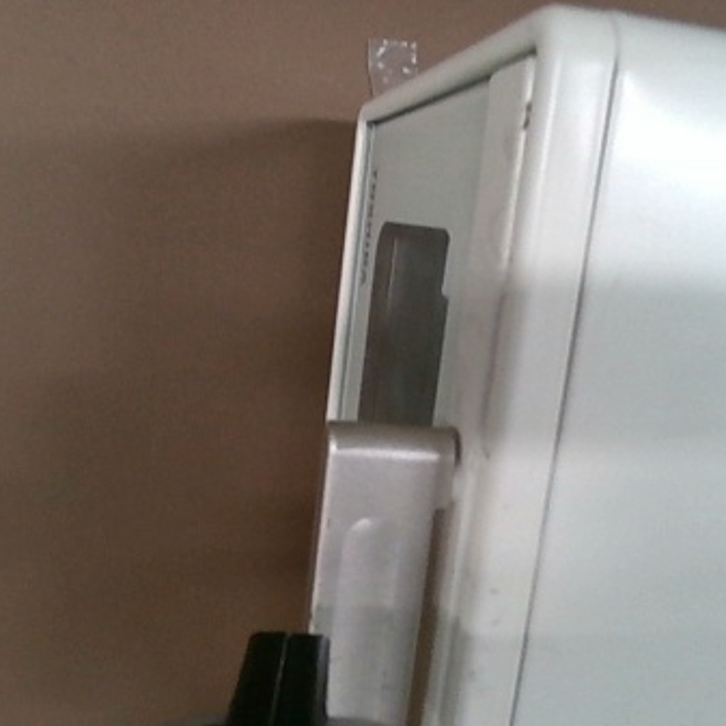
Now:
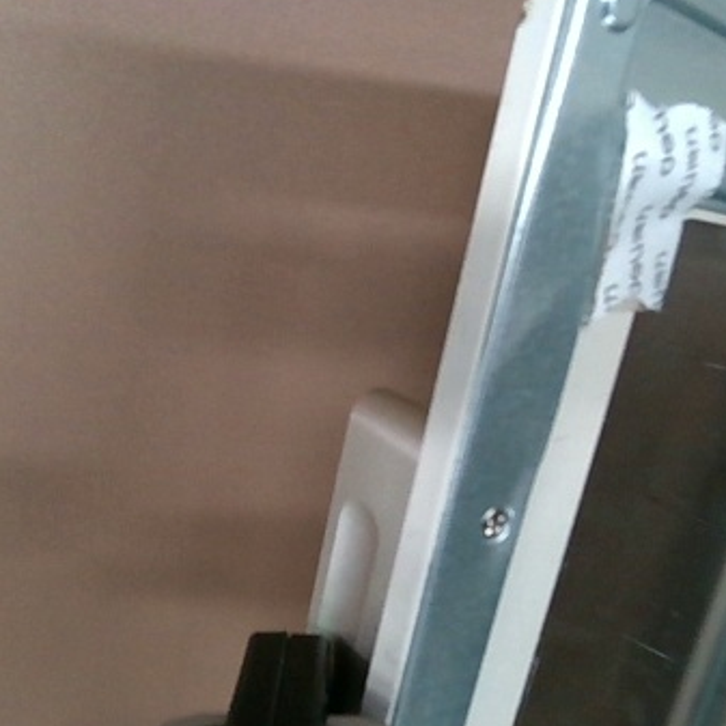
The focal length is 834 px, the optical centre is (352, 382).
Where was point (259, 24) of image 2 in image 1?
out of view
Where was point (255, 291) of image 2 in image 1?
out of view
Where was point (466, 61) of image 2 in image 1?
[66, 114]
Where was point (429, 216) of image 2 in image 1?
[58, 225]
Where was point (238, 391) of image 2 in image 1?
out of view
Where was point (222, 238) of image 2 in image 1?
out of view
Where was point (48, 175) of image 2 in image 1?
out of view
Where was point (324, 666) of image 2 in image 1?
on the gripper
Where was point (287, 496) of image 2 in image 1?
out of view
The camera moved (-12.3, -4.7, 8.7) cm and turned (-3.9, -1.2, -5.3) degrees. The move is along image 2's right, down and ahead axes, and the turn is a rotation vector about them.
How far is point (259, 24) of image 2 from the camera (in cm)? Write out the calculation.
In image 1: out of view, so can't triangulate
Estimated depth ≈ 21.4 cm
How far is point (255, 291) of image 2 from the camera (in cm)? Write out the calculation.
In image 1: out of view, so can't triangulate
Estimated depth ≈ 23.3 cm
